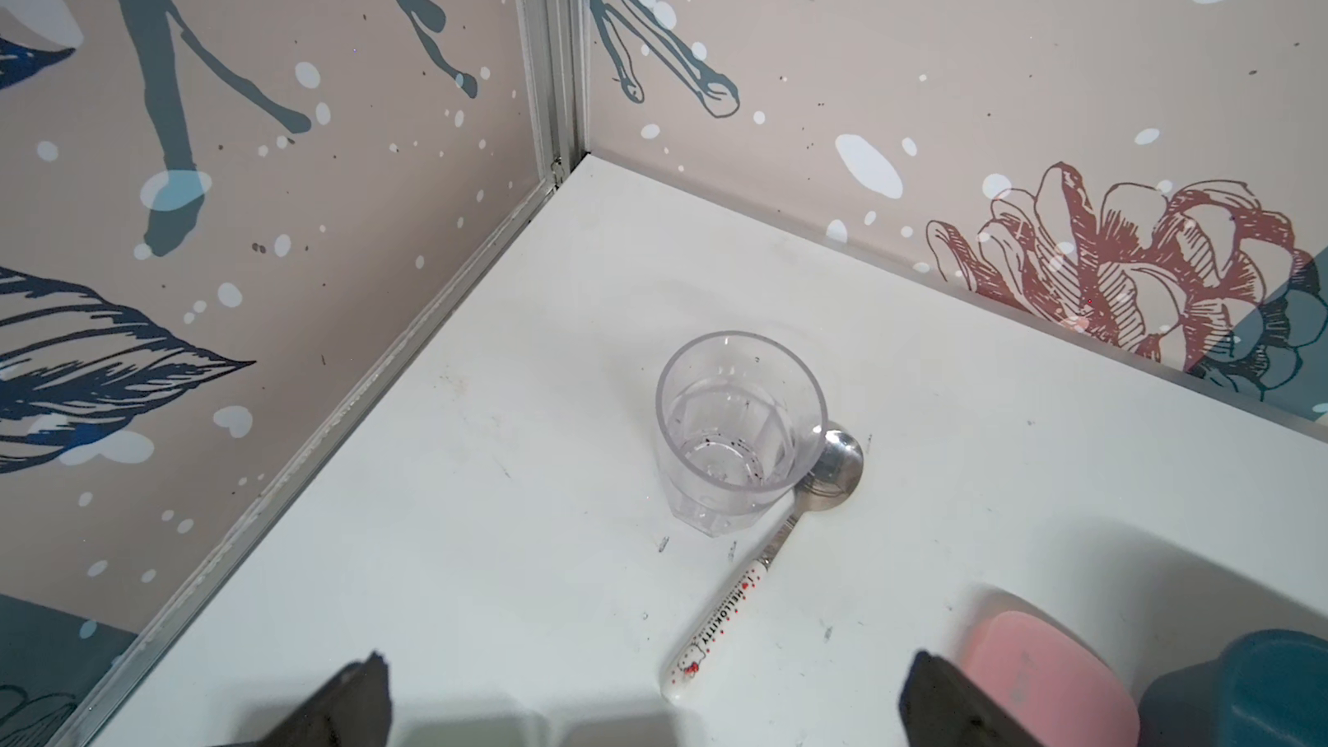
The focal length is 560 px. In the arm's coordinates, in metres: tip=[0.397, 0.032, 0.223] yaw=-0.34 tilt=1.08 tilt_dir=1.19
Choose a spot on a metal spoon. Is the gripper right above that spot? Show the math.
Metal spoon: pixel (830, 483)
Going straight down, the gripper lands at: (617, 746)
Offset right in the picture ≈ 0.120 m
Offset up in the picture ≈ 0.121 m
Picture right, in the arm's axes = (cos(yaw), sin(yaw)) = (cos(-0.34), sin(-0.34)) = (0.943, -0.333)
Picture up, in the arm's axes = (-sin(yaw), cos(yaw)) = (0.333, 0.943)
Move = offset right × picture right + offset up × picture up = 0.120 × (0.943, -0.333) + 0.121 × (0.333, 0.943) = (0.153, 0.074) m
Target = tip + move = (0.397, 0.032) + (0.153, 0.074) = (0.550, 0.106) m
Distance to move = √(0.153² + 0.074²) = 0.170 m
Lined up (within 0.02 m)? 0.170 ≥ 0.02, so no
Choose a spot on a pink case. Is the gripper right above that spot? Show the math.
Pink case: pixel (1049, 682)
Going straight down, the gripper lands at: (617, 746)
Offset right in the picture ≈ 0.213 m
Offset up in the picture ≈ 0.024 m
Picture right, in the arm's axes = (cos(yaw), sin(yaw)) = (cos(-0.34), sin(-0.34)) = (0.943, -0.333)
Picture up, in the arm's axes = (-sin(yaw), cos(yaw)) = (0.333, 0.943)
Move = offset right × picture right + offset up × picture up = 0.213 × (0.943, -0.333) + 0.024 × (0.333, 0.943) = (0.209, -0.048) m
Target = tip + move = (0.397, 0.032) + (0.209, -0.048) = (0.606, -0.016) m
Distance to move = √(0.209² + (-0.048)²) = 0.214 m
Lined up (within 0.02 m)? 0.214 ≥ 0.02, so no
